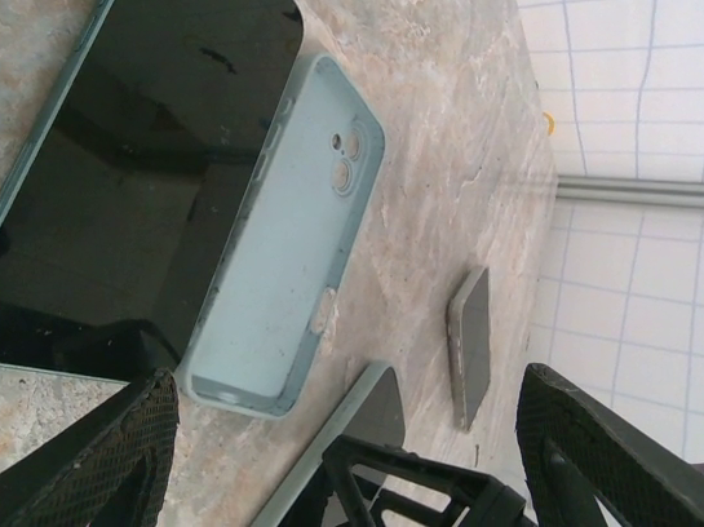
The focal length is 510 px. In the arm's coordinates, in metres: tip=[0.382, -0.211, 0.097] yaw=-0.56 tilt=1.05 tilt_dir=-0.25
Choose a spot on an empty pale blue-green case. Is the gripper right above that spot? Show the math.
Empty pale blue-green case: pixel (278, 256)
Where the gripper would land: (88, 310)
Offset right in the picture ≈ 0.088 m
Offset up in the picture ≈ -0.007 m, after correcting for the viewing angle (in raw pixels, the point is above the landing spot)
Picture right, in the arm's axes = (cos(yaw), sin(yaw)) = (cos(-0.56), sin(-0.56)) = (0.847, -0.531)
Picture up, in the arm's axes = (-sin(yaw), cos(yaw)) = (0.531, 0.847)
Move = offset right × picture right + offset up × picture up = 0.088 × (0.847, -0.531) + (-0.007) × (0.531, 0.847) = (0.071, -0.053) m
New position = tip + move = (0.382, -0.211) + (0.071, -0.053) = (0.453, -0.264) m
Distance to move = √(0.071² + (-0.053)²) = 0.089 m
Lined up (within 0.02 m)? 0.089 ≥ 0.02, so no
